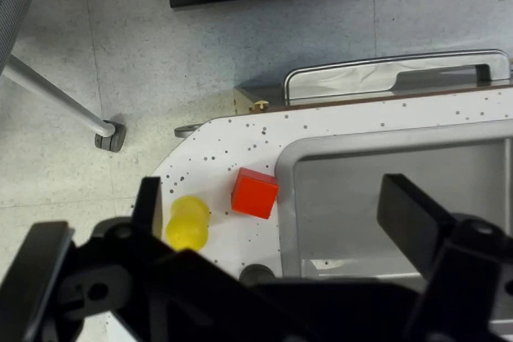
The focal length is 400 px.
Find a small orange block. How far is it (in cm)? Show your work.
Position in the image: (254, 192)
Edges: (233, 187), (275, 199)
Size in pixels = √((275 - 233)² + (199 - 187)²) = 44 px
True size ≈ 3.2 cm
Distance = focal length × true size / size in pixels = 400 × 3.2 / 44 = 29.1 cm
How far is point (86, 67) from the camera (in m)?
0.92
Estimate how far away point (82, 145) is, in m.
0.95
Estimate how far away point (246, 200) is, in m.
0.31
